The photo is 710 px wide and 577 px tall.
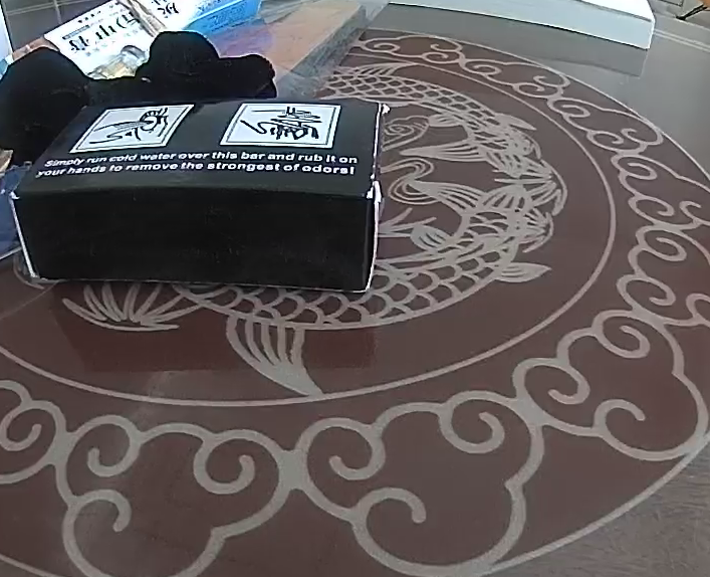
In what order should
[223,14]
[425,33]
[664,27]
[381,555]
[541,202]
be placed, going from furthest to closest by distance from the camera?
1. [664,27]
2. [425,33]
3. [223,14]
4. [541,202]
5. [381,555]

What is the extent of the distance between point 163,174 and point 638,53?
322 millimetres

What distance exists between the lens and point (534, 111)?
0.263 meters

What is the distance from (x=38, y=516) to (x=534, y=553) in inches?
4.32

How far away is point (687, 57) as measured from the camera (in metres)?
0.357

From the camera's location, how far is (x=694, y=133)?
10.28 inches

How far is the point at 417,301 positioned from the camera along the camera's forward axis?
0.168 meters

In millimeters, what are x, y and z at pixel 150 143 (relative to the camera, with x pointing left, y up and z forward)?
(57, 43, 166)

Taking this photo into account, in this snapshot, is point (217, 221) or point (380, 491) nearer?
point (380, 491)

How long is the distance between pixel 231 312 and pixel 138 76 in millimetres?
104

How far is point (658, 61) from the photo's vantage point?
0.339m

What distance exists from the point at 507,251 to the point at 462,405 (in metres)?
0.062

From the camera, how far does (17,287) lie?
18.1 centimetres

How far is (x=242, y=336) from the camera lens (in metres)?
0.160

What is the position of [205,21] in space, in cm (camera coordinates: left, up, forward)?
(7.6, 14.3, 29.7)

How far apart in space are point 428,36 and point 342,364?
254 mm

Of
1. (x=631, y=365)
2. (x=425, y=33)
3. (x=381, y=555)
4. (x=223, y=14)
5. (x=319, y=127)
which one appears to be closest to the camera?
(x=381, y=555)

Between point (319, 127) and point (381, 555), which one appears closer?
point (381, 555)

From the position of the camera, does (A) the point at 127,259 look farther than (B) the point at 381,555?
Yes

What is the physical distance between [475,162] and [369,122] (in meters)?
0.064

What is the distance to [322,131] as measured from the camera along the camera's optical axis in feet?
0.561

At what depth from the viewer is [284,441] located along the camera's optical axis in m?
0.135

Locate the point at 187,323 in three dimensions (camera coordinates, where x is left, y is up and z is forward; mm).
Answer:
(45, -8, 164)
